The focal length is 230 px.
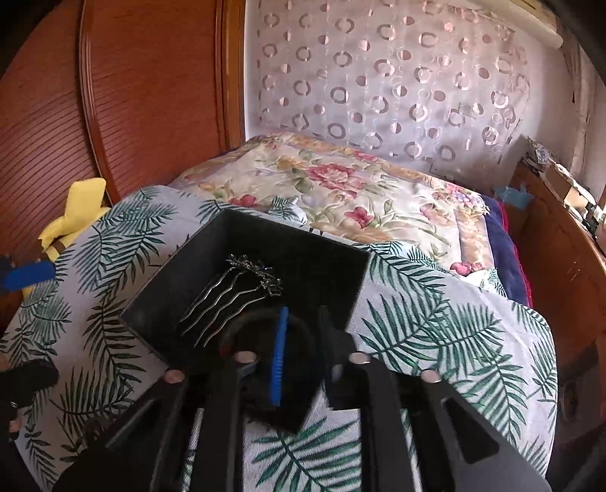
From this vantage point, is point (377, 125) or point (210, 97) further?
point (377, 125)

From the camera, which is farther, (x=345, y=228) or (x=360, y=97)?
(x=360, y=97)

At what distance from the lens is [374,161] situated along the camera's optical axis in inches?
44.57

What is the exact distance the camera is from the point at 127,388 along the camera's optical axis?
4.86 inches

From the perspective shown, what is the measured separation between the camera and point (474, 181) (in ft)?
4.845

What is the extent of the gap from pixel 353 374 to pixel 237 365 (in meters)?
0.041

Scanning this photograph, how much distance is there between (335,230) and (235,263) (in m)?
0.524

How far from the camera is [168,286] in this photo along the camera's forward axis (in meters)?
0.149

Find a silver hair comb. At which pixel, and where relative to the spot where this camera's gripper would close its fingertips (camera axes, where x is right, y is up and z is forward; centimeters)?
(231, 298), offset (-5.8, 0.1, 5.1)

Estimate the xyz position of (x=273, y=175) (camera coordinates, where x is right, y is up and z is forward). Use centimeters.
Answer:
(-11.9, 33.6, 93.2)

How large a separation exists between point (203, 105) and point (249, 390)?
1.229 metres

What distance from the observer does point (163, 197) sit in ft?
1.018

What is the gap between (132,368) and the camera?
0.448 feet

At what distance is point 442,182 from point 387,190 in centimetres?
41.4

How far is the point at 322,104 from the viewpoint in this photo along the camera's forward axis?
5.346ft

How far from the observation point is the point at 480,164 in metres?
1.365

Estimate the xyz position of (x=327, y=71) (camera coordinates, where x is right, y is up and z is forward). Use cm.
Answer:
(20.4, 145.2, 141.4)

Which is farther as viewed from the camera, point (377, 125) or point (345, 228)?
point (377, 125)
